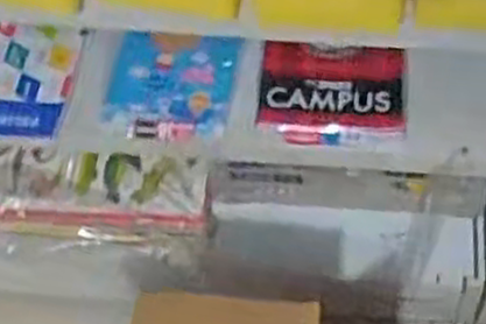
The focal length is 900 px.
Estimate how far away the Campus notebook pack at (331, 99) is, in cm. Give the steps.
Edges: (257, 94), (405, 95)
Physical size ~ 18.2 cm
Apparent size = sqrt((405 - 257)**2 + (95 - 94)**2) = 148 px
Distance = focal length * physical size / apparent size = 900 * 18.2 / 148 = 110.7 cm
